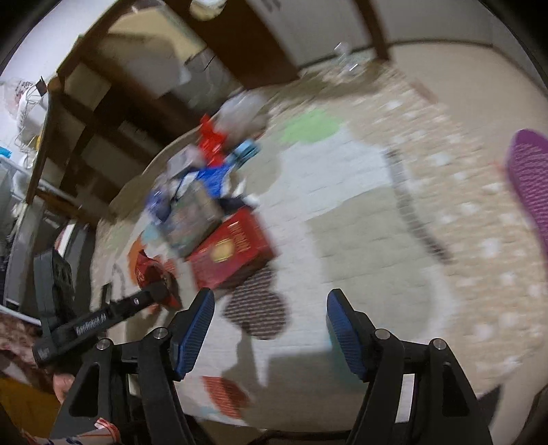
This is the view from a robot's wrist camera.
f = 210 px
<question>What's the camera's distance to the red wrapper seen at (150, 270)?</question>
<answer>That's 21 cm.</answer>
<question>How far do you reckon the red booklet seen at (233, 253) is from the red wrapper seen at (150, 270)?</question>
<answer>I'd say 11 cm.</answer>
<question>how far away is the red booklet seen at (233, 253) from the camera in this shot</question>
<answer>It's about 19 cm away.</answer>
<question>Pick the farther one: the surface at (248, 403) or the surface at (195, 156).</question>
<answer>The surface at (195, 156), it's more distant.</answer>
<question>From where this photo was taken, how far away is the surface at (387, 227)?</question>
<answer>About 15 cm from the camera.</answer>
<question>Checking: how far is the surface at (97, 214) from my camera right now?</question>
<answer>50 cm from the camera.</answer>
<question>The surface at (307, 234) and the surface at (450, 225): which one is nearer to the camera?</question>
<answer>That would be the surface at (450, 225).</answer>
